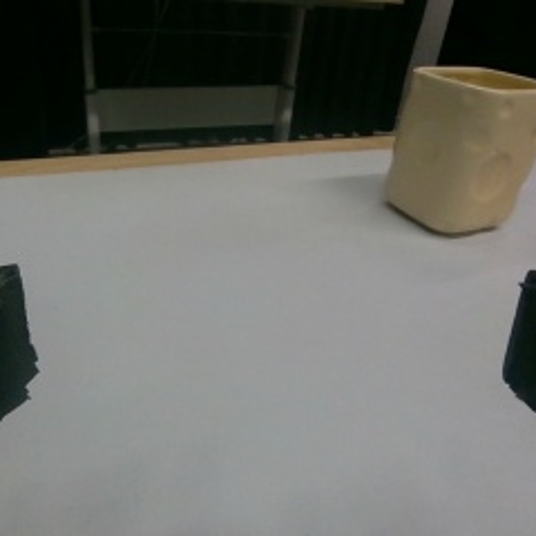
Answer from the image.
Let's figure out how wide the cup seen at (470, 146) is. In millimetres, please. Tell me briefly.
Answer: It's about 100 mm across.
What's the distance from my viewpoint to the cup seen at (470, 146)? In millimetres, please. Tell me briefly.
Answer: Looks like 334 mm.
